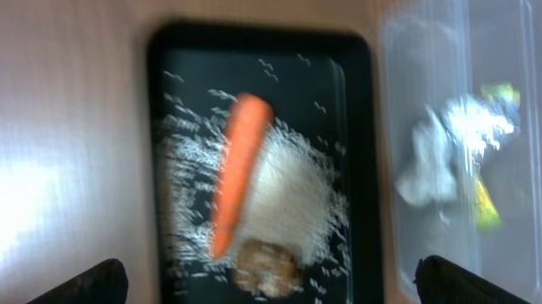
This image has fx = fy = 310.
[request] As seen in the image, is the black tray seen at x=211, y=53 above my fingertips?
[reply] yes
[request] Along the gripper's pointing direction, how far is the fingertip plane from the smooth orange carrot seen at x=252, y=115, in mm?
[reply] approx. 159mm
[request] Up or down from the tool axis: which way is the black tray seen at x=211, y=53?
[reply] up
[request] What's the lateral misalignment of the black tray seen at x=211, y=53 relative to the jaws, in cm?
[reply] 4.9cm to the left
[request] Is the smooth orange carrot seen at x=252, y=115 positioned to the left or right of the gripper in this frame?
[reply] left
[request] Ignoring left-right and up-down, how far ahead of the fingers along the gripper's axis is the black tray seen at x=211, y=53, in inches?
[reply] approx. 7.7in
